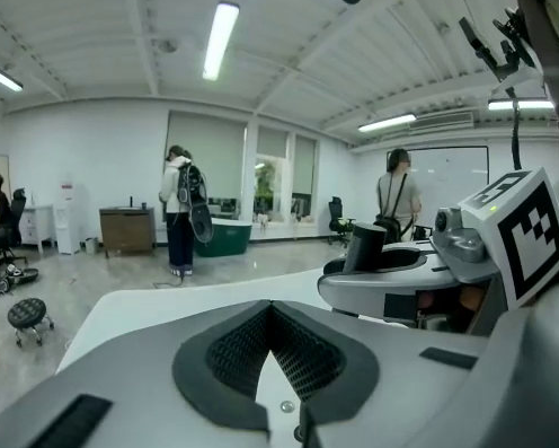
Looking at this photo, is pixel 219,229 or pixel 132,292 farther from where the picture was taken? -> Pixel 219,229.
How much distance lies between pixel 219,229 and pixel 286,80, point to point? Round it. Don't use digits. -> Eight feet.
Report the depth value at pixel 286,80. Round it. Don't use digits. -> Seven feet.
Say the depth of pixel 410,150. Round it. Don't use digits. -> Five feet.
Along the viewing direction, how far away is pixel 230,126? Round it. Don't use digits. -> Ten feet.
